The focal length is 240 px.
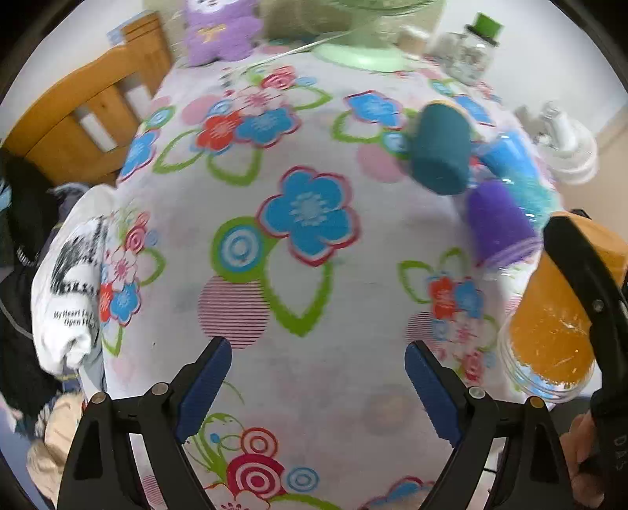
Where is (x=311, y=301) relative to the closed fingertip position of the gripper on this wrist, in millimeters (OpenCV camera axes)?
(-3, -13, 54)

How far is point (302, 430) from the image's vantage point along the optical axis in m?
0.16

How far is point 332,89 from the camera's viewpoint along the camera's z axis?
258mm

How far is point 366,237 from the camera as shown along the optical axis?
0.663ft

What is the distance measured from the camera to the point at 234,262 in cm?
18.9

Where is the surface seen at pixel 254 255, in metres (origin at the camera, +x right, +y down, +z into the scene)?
(-0.050, -0.015, 0.191)

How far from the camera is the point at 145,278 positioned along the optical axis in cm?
17.8

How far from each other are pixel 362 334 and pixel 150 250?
7.92 inches

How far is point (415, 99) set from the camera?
0.883ft

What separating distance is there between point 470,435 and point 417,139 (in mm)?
238

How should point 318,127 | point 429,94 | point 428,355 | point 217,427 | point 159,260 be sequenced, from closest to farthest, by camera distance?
point 428,355, point 217,427, point 159,260, point 318,127, point 429,94

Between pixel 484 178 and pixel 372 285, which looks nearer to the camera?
pixel 372 285

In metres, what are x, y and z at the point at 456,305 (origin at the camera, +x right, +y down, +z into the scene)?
(0.128, 0.029, 0.192)

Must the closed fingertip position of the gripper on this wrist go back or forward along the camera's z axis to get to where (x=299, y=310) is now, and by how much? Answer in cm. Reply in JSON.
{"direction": "forward", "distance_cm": 5.2}

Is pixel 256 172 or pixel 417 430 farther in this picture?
pixel 256 172

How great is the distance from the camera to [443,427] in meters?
0.07

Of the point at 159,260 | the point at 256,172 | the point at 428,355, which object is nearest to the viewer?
the point at 428,355

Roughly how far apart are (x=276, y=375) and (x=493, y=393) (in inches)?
8.36

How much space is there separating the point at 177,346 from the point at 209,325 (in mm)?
35

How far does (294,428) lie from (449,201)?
0.26 m

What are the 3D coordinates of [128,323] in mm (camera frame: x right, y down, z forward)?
(-168, 45, 166)

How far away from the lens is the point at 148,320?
0.556ft

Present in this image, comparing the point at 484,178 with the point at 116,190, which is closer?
the point at 116,190

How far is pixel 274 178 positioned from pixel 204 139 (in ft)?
0.35

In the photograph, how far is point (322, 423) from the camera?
161 mm

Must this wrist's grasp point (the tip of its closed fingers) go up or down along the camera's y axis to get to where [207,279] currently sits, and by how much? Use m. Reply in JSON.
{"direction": "up", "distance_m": 0.029}

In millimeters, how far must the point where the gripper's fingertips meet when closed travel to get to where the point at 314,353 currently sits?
51
